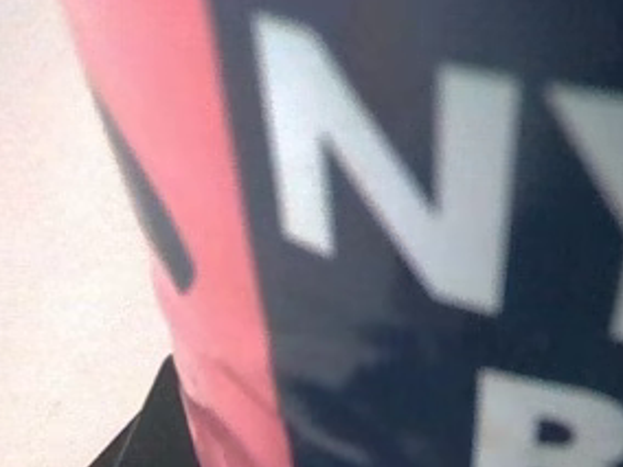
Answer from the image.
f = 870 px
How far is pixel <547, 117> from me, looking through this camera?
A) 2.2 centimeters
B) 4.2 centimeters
B
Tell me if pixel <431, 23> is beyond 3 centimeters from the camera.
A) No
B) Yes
B
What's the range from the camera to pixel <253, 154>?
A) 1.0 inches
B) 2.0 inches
B
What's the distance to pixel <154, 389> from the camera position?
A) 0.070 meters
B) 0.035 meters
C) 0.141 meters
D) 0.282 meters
A
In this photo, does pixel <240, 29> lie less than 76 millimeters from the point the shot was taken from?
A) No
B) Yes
B
